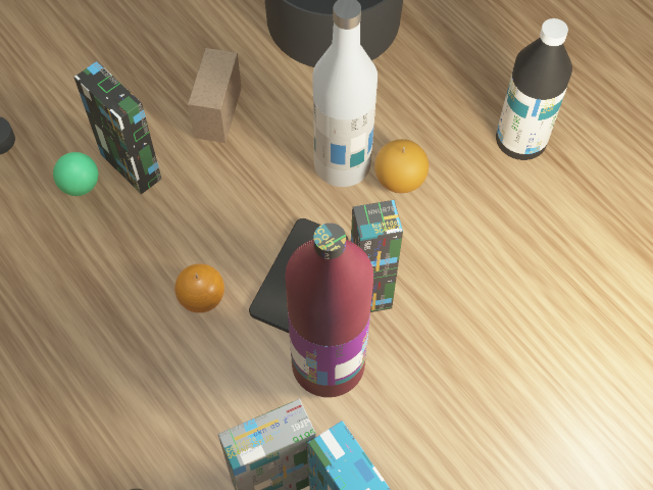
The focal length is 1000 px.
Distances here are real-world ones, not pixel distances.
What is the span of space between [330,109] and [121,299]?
1.142 feet

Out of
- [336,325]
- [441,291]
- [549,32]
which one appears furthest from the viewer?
[441,291]

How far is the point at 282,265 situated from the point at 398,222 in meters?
0.23

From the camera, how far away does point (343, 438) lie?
3.202ft

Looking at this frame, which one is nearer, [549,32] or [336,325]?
[336,325]

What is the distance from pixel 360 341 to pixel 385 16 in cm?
49.8

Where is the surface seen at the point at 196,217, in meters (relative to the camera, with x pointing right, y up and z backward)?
(-0.168, 0.035, -1.298)

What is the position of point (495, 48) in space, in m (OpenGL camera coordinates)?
(0.241, 0.280, -1.432)

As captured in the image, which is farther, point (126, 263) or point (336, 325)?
point (126, 263)

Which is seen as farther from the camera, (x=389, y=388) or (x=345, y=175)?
(x=345, y=175)

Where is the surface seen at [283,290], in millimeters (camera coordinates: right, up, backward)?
(-54, -56, -1240)

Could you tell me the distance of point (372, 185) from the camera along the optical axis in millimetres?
1322

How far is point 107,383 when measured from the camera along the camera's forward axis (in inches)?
46.84

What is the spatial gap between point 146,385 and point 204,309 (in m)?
0.11

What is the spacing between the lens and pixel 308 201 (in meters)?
1.31

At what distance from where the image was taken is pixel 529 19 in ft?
4.78

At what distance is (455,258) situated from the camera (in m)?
1.27

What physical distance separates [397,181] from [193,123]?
28.2 cm

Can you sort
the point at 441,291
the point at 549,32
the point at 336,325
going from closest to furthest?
the point at 336,325 < the point at 549,32 < the point at 441,291

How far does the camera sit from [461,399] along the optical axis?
118.1cm

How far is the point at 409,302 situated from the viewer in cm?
124.1

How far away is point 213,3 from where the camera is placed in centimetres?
147.1

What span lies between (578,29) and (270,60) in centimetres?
44.6
